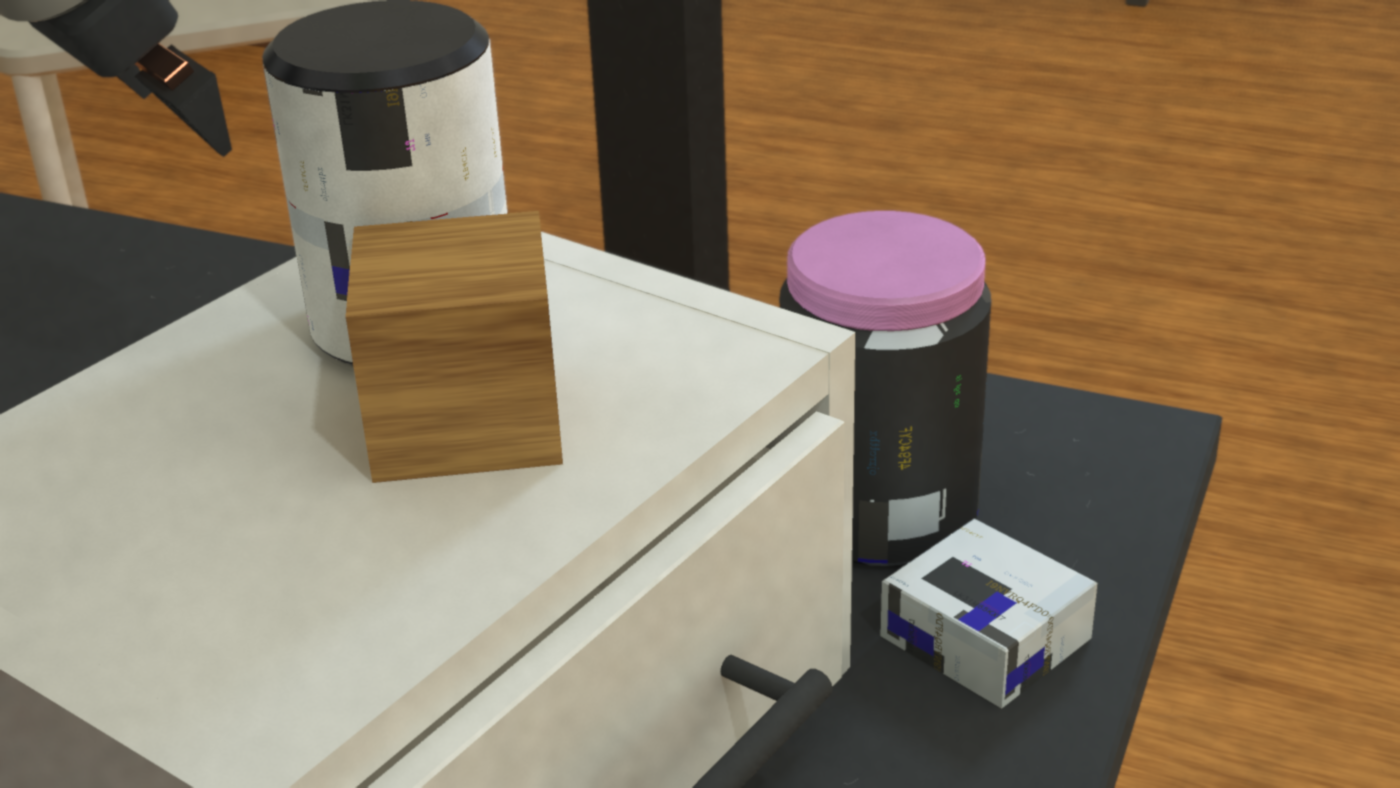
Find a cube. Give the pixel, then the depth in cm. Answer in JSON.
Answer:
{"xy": [453, 346], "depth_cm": 53.0}

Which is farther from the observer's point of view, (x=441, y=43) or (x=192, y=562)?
(x=441, y=43)

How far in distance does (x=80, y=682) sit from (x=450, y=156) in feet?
0.660

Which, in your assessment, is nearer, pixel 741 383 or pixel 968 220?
pixel 741 383

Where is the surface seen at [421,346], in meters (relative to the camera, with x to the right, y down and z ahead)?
(-0.084, -0.014, 0.529)

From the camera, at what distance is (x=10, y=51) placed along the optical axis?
1.808 m

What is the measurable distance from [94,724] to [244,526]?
0.089m

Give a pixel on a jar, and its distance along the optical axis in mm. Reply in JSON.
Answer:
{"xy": [904, 369], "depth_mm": 699}

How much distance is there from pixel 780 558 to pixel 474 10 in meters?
2.737

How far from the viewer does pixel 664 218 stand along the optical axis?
207.6 cm

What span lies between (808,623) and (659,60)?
1.415m

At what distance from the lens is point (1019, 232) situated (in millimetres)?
2386

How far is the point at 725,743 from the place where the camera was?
606 mm

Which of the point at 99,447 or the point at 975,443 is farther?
the point at 975,443

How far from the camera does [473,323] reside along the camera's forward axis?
52.7 cm

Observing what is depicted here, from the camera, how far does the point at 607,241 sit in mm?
2126

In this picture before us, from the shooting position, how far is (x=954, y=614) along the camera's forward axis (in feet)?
2.240

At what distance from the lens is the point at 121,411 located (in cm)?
59.3

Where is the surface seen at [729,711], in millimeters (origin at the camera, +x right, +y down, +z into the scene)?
(10, 108, 602)
